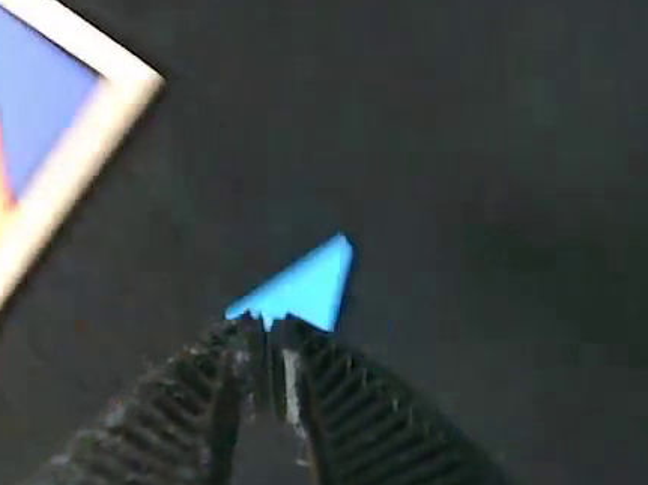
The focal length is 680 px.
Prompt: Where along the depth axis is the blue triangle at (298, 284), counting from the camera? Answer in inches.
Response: 9.2 in

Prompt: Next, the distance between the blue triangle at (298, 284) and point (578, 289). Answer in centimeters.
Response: 10.4 cm

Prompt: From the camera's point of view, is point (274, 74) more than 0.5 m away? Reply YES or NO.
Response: NO

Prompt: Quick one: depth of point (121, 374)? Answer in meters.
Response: 0.229 m

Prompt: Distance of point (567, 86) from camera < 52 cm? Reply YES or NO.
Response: YES

